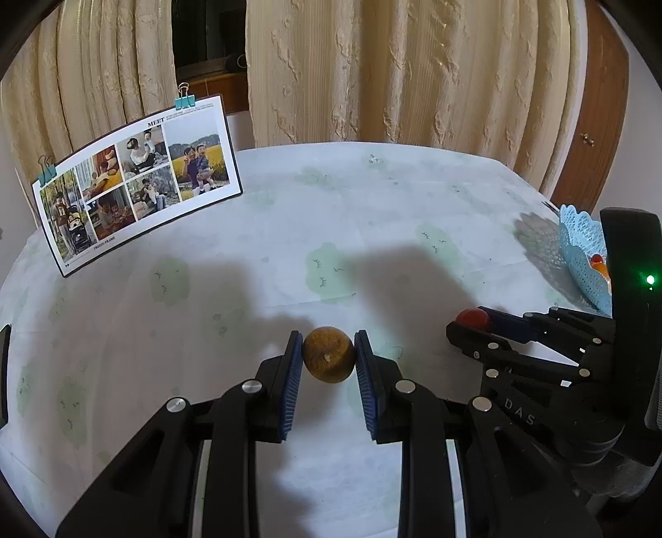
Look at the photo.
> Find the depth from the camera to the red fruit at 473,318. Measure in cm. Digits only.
16.7
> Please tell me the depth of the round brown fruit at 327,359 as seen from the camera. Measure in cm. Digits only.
10.9
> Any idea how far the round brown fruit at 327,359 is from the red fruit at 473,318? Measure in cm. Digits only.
12.3
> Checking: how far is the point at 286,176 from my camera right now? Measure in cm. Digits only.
34.8
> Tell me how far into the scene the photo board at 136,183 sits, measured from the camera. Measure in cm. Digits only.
23.1
